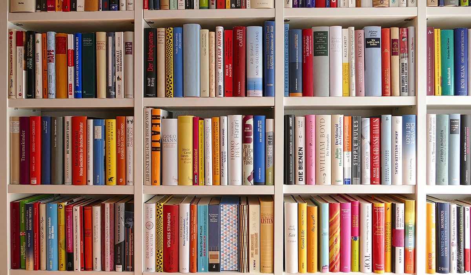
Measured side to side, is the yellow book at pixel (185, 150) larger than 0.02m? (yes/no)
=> Yes.
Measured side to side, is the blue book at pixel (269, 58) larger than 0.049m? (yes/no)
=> No.
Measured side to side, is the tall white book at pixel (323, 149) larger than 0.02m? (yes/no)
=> Yes.
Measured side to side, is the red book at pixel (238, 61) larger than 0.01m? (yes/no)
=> Yes.
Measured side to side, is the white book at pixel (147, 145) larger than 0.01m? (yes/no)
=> Yes.
